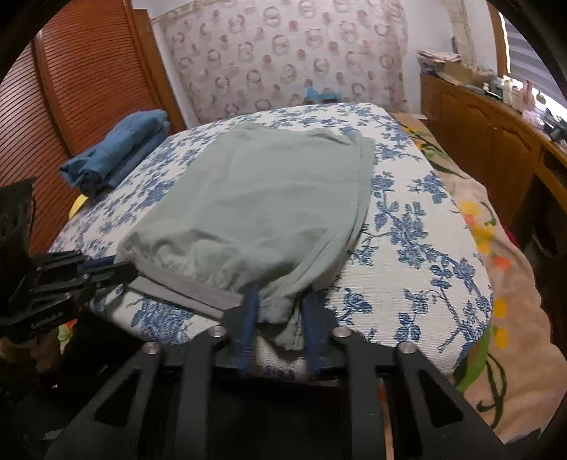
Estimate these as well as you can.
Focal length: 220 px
Is the spot at pixel (233,149) or the spot at pixel (179,145) the nearer one?
The spot at pixel (233,149).
Is the spot at pixel (312,165) or the spot at pixel (255,297) the nearer one?
The spot at pixel (255,297).
Is the spot at pixel (281,47) or the spot at pixel (212,365) the nearer one?
The spot at pixel (212,365).
